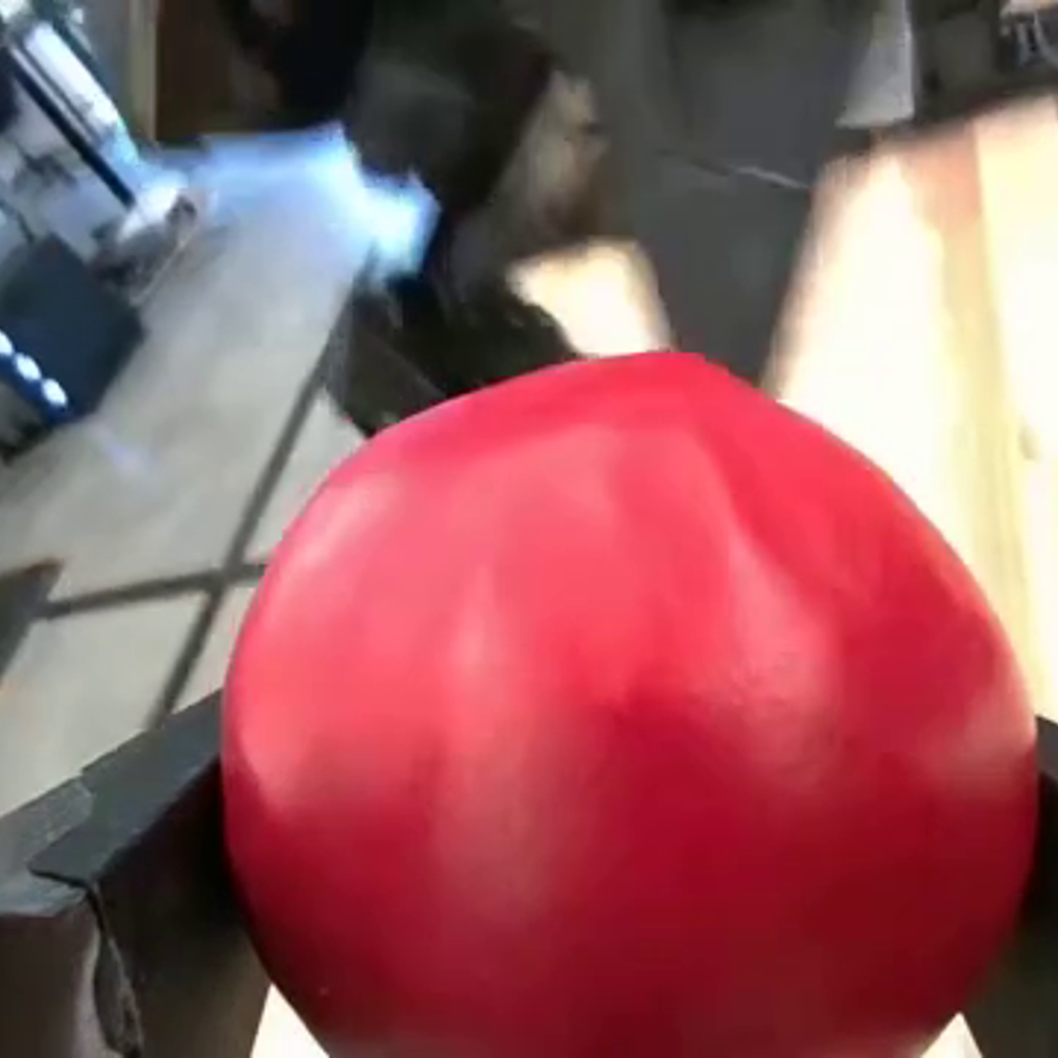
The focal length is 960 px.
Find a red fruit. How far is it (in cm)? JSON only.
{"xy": [633, 724], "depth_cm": 6.3}
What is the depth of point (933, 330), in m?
0.497
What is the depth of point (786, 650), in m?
0.064
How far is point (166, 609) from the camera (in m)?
2.414
